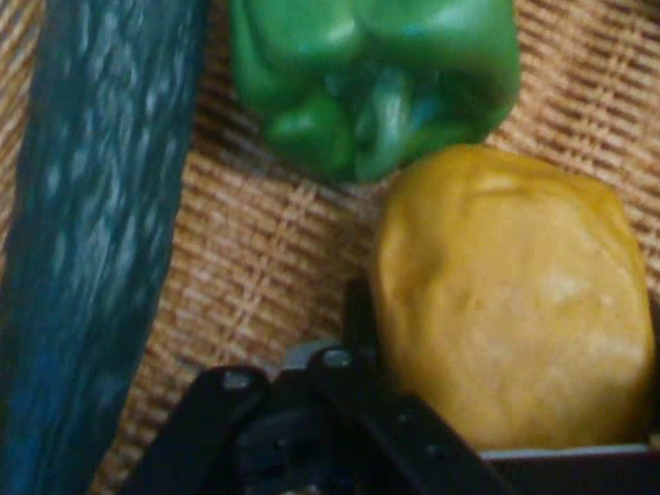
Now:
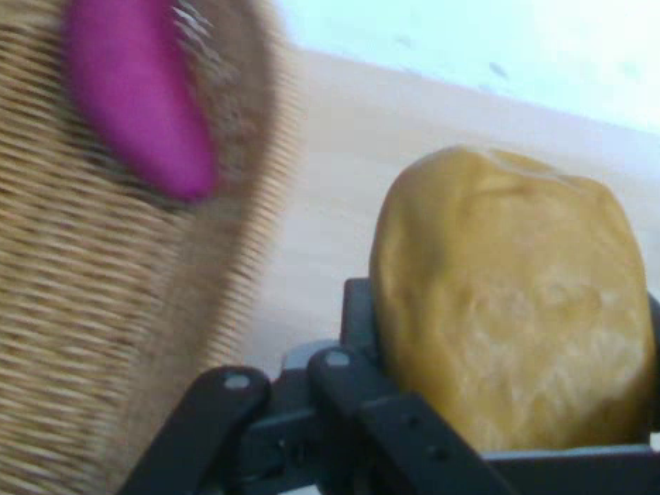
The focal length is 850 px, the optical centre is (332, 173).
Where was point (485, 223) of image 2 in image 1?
moved
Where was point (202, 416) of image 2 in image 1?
on the gripper
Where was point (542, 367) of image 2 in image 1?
moved
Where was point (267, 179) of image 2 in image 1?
out of view
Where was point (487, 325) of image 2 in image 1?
moved
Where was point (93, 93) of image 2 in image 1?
out of view
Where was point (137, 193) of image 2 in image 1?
out of view
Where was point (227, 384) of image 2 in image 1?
on the gripper
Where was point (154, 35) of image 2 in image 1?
out of view
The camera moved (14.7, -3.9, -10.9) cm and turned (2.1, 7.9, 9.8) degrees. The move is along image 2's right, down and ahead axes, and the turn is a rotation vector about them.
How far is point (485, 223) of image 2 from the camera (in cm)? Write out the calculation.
Same point in image 1: it moved, so can't triangulate
Estimated depth ≈ 15.0 cm
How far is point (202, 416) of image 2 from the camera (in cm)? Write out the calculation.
Same point in image 1: it moves with the camera, so can't triangulate
Estimated depth ≈ 12.3 cm
